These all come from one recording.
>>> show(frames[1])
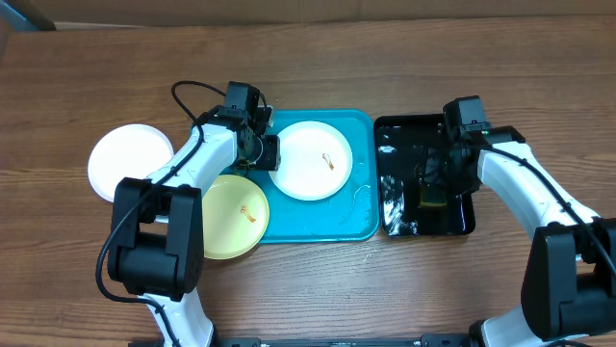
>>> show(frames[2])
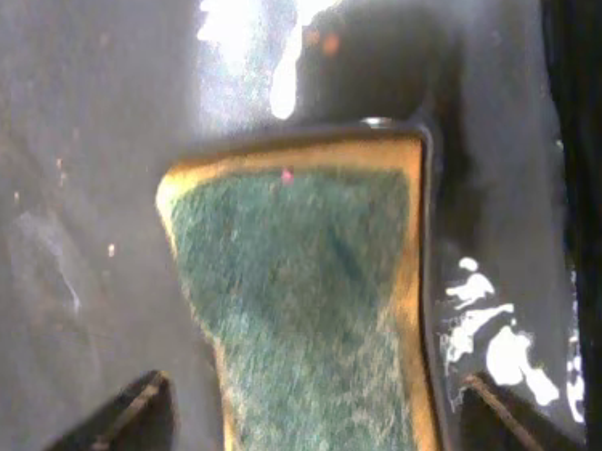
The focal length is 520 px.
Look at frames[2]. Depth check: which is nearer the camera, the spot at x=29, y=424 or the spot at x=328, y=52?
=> The spot at x=328, y=52
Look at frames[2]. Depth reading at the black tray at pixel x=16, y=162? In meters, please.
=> About 0.128 metres
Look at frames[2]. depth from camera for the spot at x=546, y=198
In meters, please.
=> About 0.117 metres
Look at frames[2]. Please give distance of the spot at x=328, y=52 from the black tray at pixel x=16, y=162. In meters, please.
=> About 0.080 metres
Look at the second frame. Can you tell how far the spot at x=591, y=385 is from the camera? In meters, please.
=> About 0.124 metres
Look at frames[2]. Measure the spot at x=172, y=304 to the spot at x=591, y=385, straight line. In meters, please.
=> About 0.105 metres
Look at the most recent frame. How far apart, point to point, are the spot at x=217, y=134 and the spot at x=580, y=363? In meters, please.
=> About 0.103 metres
